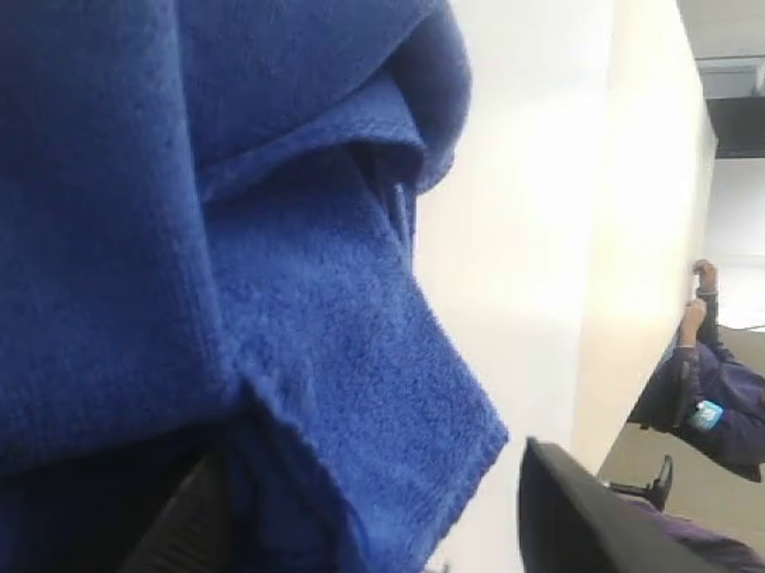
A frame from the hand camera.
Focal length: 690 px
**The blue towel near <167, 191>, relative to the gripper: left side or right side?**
left

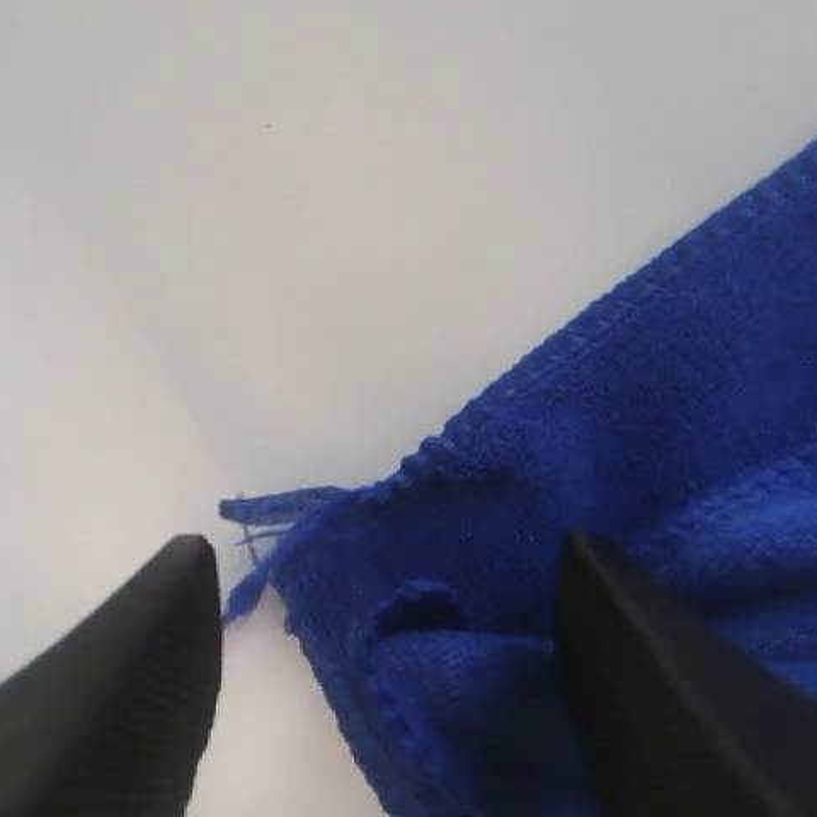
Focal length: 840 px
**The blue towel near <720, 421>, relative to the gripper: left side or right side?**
right

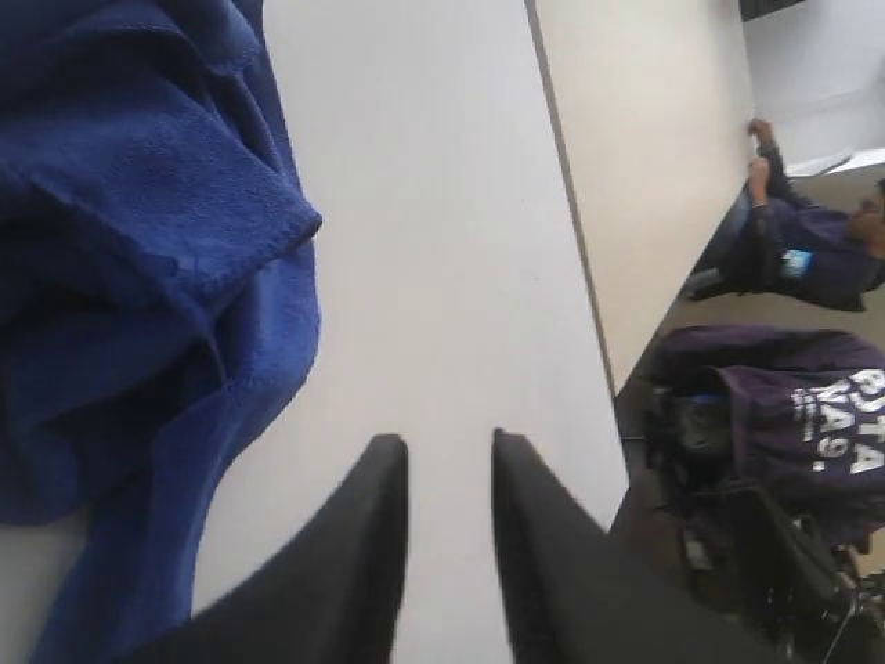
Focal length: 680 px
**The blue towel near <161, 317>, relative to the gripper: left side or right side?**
left

